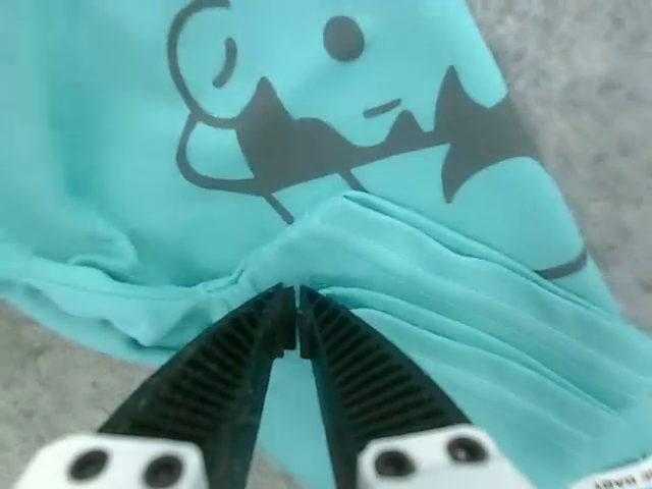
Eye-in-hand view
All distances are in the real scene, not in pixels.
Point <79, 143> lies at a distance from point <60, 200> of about 2cm.
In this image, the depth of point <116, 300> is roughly 14cm.
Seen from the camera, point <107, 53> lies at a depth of 12cm.
